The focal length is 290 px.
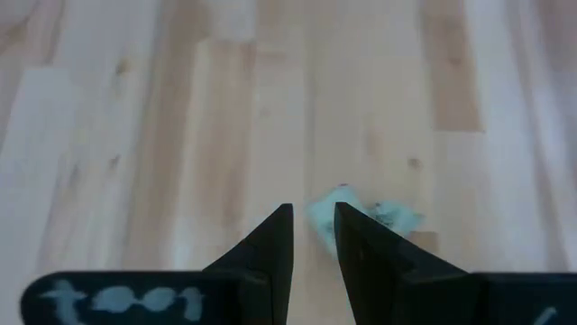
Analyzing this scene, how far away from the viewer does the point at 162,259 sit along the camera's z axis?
193 mm

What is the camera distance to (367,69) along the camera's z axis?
9.20 inches

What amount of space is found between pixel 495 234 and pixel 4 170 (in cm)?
35.0

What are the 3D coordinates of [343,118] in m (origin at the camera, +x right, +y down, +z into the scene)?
(0.041, -0.035, 0.222)

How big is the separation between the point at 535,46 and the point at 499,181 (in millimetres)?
128

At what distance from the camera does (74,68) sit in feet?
0.734

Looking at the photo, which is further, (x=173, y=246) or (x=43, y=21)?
(x=43, y=21)

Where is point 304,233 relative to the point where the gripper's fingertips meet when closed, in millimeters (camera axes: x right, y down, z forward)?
(-1, 28, 91)

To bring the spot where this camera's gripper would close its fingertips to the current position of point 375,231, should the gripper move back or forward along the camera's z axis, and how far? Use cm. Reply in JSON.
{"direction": "back", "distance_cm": 3.0}

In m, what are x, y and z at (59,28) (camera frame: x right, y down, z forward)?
(-0.186, -0.109, 0.231)

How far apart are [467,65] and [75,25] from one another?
1.053 ft

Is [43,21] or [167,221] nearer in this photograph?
[167,221]

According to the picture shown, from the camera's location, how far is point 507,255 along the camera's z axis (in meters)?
0.202

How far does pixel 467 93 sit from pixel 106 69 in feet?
0.934

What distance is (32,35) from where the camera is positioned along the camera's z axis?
9.01 inches

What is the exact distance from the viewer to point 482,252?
0.202 m

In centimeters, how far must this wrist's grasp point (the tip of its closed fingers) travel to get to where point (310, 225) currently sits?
9.5

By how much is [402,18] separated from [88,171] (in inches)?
10.81

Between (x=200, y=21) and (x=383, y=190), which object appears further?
(x=200, y=21)

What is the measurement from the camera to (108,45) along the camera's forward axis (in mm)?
230

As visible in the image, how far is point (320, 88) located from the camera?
0.228 meters

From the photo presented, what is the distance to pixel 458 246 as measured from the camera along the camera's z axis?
0.664ft

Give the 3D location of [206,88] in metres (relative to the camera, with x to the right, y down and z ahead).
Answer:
(-0.065, -0.059, 0.224)

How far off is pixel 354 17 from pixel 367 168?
0.131m

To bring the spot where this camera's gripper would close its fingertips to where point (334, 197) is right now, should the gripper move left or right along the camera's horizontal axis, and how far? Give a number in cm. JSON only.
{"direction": "right", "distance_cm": 2.1}
